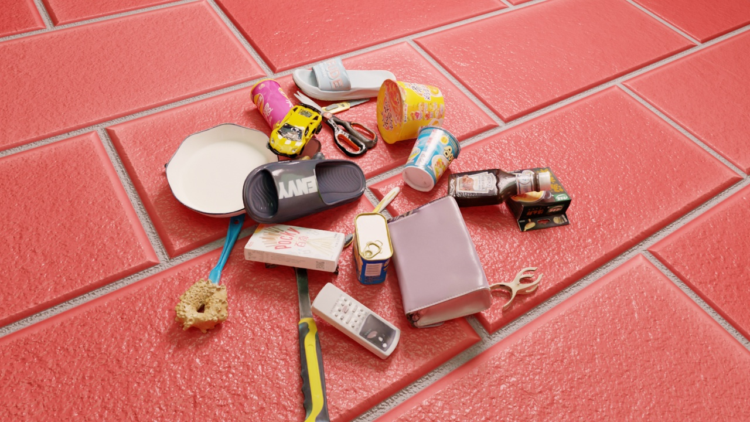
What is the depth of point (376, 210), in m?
1.027
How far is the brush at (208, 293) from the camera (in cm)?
91.8
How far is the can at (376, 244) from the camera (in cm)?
94.2
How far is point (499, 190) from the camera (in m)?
1.032
